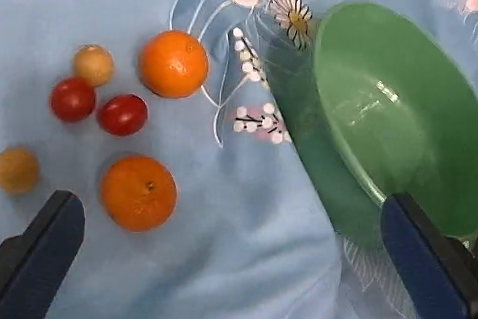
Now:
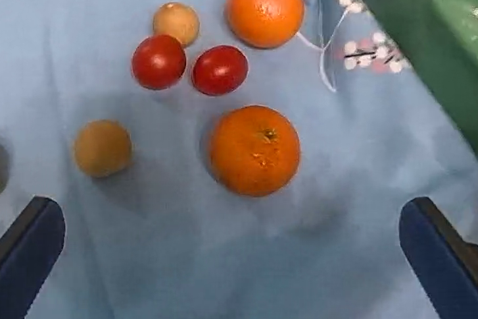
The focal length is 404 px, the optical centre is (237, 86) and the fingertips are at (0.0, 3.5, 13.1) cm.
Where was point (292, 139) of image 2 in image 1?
[170, 191]
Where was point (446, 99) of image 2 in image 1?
[314, 175]
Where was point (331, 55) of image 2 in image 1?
[224, 115]
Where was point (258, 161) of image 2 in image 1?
[137, 206]
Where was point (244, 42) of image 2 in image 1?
[150, 90]
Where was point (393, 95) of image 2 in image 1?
[269, 162]
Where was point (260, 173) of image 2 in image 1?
[137, 216]
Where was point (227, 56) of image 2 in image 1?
[131, 104]
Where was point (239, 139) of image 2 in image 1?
[125, 186]
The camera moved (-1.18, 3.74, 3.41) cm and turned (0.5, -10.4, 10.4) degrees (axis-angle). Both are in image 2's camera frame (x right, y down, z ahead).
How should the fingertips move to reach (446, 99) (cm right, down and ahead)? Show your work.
In image 1: (314, 175)
Lens distortion: significant, but it mostly cancels in the depth
Corrected for the turn = (314, 175) rotated by (-0.5, 10.4, -10.4) degrees = (410, 161)
Disparity in y = 161 − 99 = 62 px
Pixels from centre = 161 − 86 = 75 px
Depth = (focal length × move down − pixels from centre × move ahead) / disparity = (404 × 3.74 − 75 × 3.41) / 62 = (1510.96 − 255.75) / 62 = 1255.21 / 62 = 20.2 cm
Right of the camera ≈ 11.5 cm
Down from the camera ≈ 0.7 cm
Offset = (right, down, depth) − fingertips = (11.5, 0.7, 20.2) − (0.0, 3.5, 13.1) = (11.5, -2.8, 7.1) cm
Between the fingers? no
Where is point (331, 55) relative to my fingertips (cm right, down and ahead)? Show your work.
In image 1: (224, 115)
Lens distortion: small
Corrected for the turn = (224, 115) rotated by (-0.5, 10.4, -10.4) degrees = (303, 114)
Disparity in y = 114 − 55 = 59 px
Pixels from centre = 114 − 86 = 28 px
Depth = (focal length × move down − pixels from centre × move ahead) / disparity = (404 × 3.74 − 28 × 3.41) / 59 = (1510.96 − 95.48) / 59 = 1415.48 / 59 = 24.0 cm
Right of the camera = (x − centre x) × depth / focal length = (331 − 237) × 24.0 / 404 = 5.6 cm
Down from the camera = (y − centre y) × depth / focal length = (55 − 86) × 24.0 / 404 = -1.8 cm
Offset = (right, down, depth) − fingertips = (5.6, -1.8, 24.0) − (0.0, 3.5, 13.1) = (5.6, -5.3, 10.9) cm
Between the fingers? no
